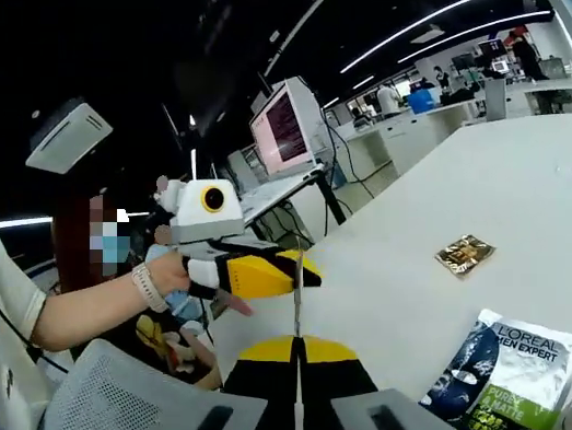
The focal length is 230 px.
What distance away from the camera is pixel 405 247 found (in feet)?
1.00

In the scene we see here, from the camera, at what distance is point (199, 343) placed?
2.068 ft

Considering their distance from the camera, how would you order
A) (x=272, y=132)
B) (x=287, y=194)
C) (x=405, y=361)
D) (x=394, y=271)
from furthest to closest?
(x=272, y=132) → (x=287, y=194) → (x=394, y=271) → (x=405, y=361)

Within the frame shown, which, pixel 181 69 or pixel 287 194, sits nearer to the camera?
pixel 287 194

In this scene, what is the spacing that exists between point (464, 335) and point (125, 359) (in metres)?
0.34

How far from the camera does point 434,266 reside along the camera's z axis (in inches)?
9.25

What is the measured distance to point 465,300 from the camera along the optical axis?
0.16 metres

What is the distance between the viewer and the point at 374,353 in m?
0.18

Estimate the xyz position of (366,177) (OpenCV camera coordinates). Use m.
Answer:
(1.277, -0.609, 3.494)

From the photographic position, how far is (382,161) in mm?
3402

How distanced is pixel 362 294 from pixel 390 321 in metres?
0.07

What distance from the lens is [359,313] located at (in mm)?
243

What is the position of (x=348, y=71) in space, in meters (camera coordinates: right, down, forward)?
(1.444, -3.540, 4.716)

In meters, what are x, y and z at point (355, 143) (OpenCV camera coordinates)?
(1.080, -1.135, 3.399)

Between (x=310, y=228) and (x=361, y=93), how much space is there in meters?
4.40

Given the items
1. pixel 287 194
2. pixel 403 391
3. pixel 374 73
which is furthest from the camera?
pixel 374 73

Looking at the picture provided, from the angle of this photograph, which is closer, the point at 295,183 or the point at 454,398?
the point at 454,398

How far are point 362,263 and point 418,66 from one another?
19.596ft

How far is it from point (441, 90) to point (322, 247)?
2.96 metres

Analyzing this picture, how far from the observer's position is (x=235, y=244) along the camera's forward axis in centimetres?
22.5

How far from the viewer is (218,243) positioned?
0.754ft

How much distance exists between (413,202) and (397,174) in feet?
9.44

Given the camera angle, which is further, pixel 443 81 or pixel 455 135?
pixel 443 81
